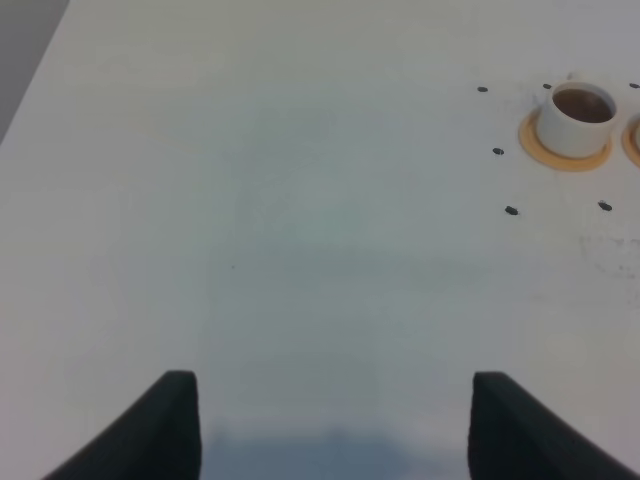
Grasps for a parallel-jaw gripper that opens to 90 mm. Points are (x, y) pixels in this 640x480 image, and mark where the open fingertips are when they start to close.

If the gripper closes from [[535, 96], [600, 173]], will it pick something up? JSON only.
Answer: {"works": true}

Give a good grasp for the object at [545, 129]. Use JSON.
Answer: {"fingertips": [[523, 116], [622, 146]]}

